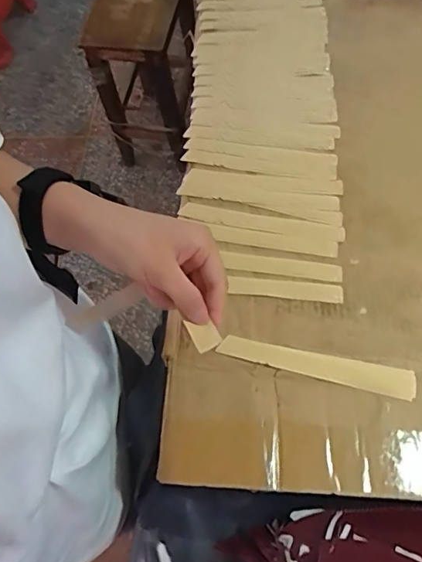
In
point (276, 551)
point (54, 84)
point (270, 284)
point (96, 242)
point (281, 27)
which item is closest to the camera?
point (96, 242)

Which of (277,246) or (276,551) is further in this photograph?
(277,246)

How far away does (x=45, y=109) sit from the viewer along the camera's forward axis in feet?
5.272

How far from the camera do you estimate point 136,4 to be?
1.077 metres

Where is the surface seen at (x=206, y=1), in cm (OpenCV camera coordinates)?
(-0.6, -40.8, 65.1)

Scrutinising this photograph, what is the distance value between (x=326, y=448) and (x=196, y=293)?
0.192m

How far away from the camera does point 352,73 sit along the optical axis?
582 millimetres

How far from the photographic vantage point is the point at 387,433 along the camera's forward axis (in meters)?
0.417

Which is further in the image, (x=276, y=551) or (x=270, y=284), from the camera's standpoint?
(x=270, y=284)

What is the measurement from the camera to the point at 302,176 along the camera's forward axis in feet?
1.733

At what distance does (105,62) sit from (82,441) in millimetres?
1006

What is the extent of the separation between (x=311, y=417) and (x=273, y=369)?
52 mm

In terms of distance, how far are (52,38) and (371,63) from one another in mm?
1612

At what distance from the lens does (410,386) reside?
0.432 metres

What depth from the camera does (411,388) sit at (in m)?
0.431

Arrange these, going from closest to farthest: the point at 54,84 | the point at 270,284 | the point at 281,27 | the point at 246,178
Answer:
the point at 270,284, the point at 246,178, the point at 281,27, the point at 54,84

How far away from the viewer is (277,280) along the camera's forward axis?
1.560ft

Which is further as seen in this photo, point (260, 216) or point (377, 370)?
point (260, 216)

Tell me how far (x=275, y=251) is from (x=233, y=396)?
156 mm

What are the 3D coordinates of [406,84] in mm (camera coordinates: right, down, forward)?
(244, -245, 571)

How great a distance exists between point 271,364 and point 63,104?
4.945 ft

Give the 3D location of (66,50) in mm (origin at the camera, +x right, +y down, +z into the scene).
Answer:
(-565, -903, 1737)

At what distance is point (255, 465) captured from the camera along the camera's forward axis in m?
0.410
